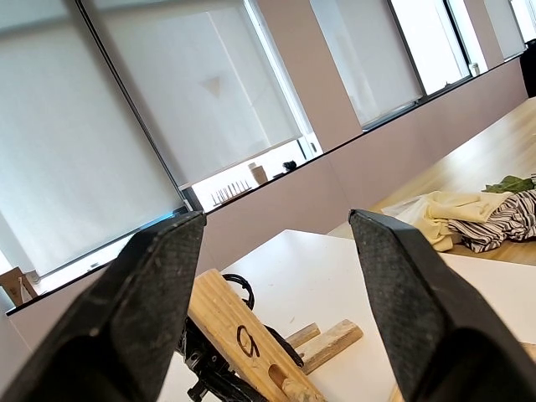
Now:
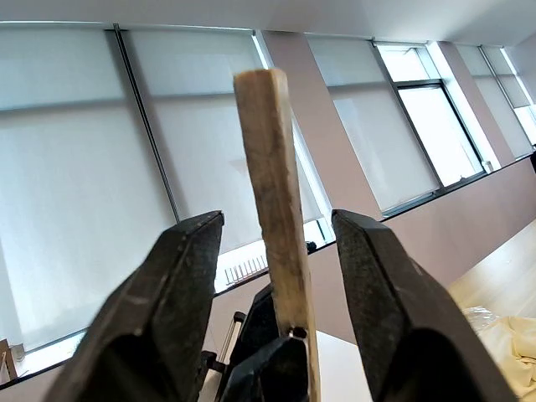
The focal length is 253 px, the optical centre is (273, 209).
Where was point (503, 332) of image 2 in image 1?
[422, 202]
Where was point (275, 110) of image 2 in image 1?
moved
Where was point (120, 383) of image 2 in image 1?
on the gripper
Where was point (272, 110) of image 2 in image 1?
moved
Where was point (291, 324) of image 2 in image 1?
moved
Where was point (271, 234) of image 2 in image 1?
moved
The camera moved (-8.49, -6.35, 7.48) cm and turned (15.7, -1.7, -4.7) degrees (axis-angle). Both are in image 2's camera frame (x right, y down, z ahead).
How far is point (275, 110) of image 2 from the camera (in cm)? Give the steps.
Same point in image 1: it moved, so can't triangulate
Estimated depth: about 8.1 cm
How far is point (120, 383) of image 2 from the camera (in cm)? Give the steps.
Same point in image 1: it moves with the camera, so can't triangulate
Estimated depth: about 5.3 cm
